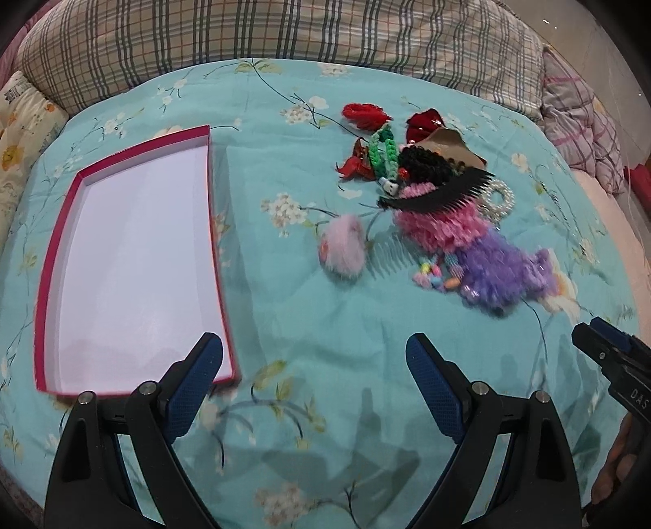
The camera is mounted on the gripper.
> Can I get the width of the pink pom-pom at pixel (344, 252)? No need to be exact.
4 cm
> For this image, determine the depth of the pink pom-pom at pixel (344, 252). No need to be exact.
20 cm
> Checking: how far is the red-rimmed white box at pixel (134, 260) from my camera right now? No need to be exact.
20 cm
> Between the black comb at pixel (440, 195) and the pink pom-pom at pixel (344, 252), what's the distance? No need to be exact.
11 cm
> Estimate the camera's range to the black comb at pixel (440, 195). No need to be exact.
20 cm
